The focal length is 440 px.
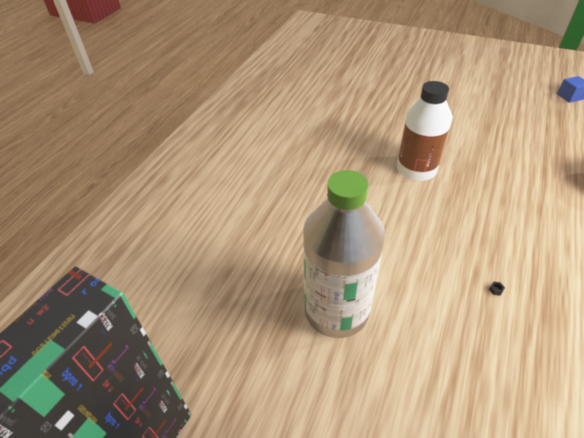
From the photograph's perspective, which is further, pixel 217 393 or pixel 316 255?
pixel 217 393

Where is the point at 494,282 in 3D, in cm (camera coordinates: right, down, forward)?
(21.3, 6.6, 45.7)

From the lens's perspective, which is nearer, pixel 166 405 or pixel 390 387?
pixel 166 405

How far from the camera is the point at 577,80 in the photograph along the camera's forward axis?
682 millimetres

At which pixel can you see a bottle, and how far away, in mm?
[342, 257], 336 mm

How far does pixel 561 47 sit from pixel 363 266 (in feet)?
7.78

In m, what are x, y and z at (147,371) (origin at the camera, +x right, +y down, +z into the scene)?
(-0.096, 0.102, 0.291)

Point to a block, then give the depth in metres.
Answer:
[571, 89], 0.678 metres

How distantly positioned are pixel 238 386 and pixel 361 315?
0.13 m

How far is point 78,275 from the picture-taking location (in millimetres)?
247

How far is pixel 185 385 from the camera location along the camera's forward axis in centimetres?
39.9

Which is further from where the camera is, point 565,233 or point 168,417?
point 565,233

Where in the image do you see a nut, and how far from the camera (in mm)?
(498, 285), 458 mm

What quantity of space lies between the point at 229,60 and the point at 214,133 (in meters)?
2.23

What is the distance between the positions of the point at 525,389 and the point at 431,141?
287 mm

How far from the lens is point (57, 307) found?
0.23 m

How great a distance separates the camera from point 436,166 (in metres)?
0.57

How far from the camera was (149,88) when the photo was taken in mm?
2509

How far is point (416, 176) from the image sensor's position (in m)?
0.57

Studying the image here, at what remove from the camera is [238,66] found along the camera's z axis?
265.4 centimetres
